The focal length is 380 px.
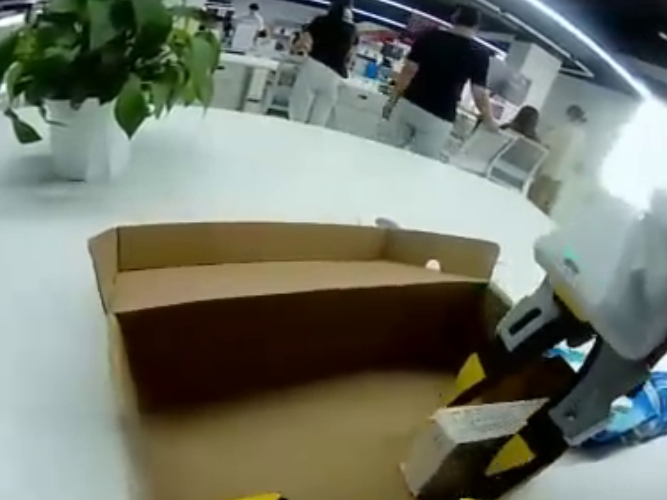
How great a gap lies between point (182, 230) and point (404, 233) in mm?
233

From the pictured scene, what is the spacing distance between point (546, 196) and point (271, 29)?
4.353 metres

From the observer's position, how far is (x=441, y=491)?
0.202 meters

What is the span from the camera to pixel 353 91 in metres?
2.746

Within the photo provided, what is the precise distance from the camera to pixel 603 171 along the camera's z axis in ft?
12.381

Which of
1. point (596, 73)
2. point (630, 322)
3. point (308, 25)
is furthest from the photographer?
point (596, 73)

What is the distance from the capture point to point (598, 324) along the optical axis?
0.130 m

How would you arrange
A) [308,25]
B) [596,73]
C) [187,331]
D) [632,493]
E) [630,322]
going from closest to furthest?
[630,322] → [187,331] → [632,493] → [308,25] → [596,73]

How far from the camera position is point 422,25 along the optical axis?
2.655 meters

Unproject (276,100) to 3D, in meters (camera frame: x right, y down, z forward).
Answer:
(-0.466, -1.207, 2.815)

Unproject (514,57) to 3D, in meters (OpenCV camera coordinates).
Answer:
(2.506, -2.985, 4.553)

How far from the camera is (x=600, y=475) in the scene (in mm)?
244

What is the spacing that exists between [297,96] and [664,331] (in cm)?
277.5

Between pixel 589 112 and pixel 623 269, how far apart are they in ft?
18.218

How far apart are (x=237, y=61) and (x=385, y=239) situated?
283.4cm

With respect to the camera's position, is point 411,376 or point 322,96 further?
point 322,96

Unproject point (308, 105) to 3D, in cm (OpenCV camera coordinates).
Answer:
(-19.7, -106.3, 260.7)

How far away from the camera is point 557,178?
2.904 metres

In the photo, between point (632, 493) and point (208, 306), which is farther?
point (632, 493)

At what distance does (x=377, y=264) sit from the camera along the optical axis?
39.6 cm

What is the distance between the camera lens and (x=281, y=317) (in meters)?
0.225

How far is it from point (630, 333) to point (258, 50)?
208.58 inches

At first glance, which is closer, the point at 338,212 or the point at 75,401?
the point at 75,401
